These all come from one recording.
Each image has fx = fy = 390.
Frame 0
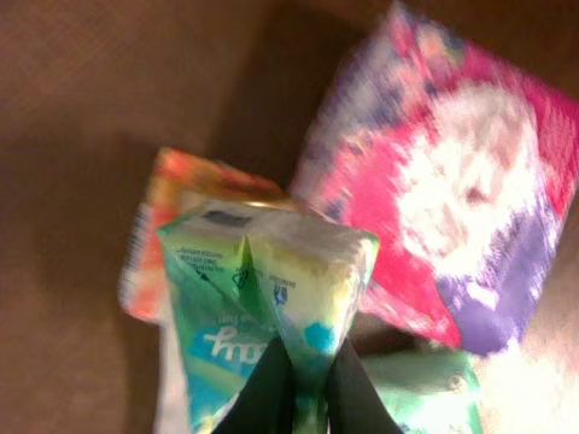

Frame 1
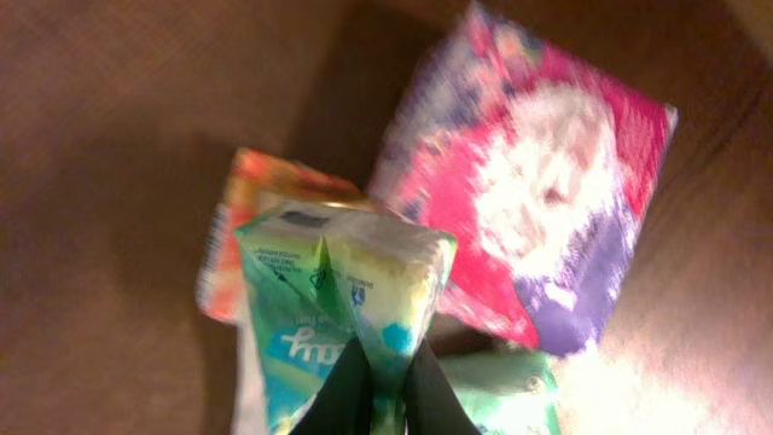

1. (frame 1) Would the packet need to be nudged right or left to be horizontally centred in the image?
Left
